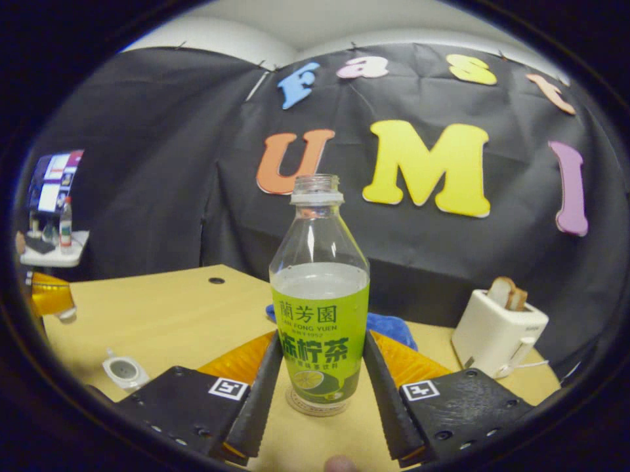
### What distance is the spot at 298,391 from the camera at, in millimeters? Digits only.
116

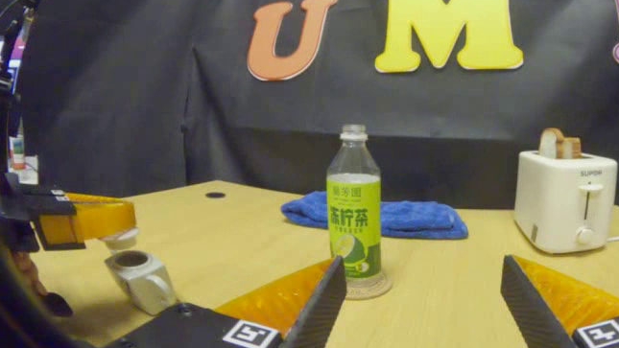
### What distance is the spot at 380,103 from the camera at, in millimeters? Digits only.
696

